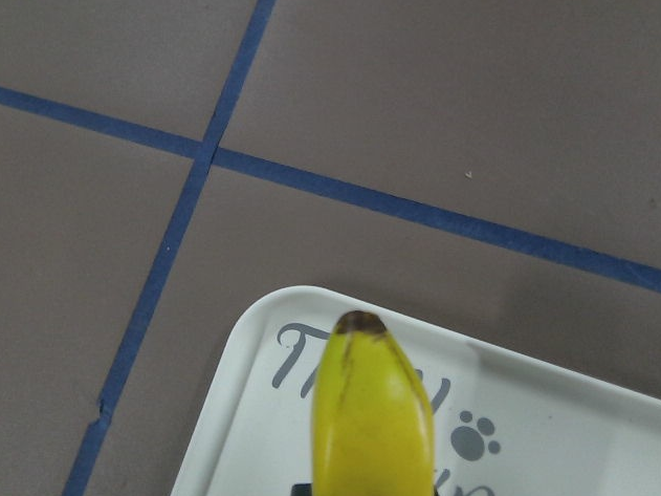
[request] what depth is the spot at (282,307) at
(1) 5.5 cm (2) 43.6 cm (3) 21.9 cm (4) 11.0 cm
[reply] 3
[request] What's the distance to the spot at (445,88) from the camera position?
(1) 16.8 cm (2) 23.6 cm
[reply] 2
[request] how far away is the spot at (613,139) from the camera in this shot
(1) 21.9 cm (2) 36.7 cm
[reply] 1
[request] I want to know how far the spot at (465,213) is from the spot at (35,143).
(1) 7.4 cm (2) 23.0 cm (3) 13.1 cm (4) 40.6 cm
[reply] 2
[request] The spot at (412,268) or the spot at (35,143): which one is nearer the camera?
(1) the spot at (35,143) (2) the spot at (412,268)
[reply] 2
